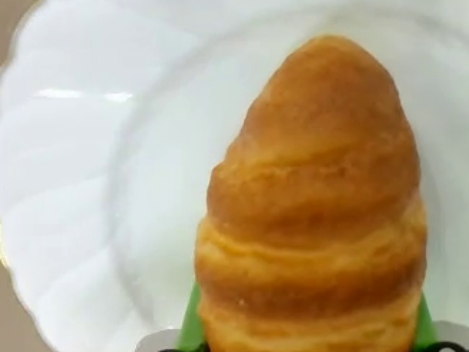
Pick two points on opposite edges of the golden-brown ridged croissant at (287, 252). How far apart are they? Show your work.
Real size ≈ 5.2 cm
Endpoints: (195, 242), (423, 267)
Size in pixels = sqrt((423 - 195)^2 + (267 - 242)^2) = 229 px
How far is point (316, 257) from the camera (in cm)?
10.3
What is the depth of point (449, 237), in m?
0.141
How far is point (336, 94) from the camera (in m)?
0.103
